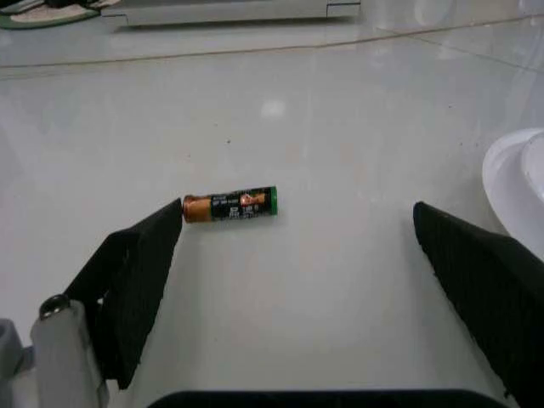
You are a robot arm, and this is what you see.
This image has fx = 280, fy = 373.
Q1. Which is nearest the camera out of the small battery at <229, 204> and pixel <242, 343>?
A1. pixel <242, 343>

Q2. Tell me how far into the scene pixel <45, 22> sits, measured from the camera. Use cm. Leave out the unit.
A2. 38.4

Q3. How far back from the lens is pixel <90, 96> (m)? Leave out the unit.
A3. 0.225

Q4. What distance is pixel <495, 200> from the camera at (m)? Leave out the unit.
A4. 0.119

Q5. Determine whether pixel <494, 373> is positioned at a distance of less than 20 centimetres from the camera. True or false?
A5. True.

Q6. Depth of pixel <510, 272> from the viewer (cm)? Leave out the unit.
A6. 7.2

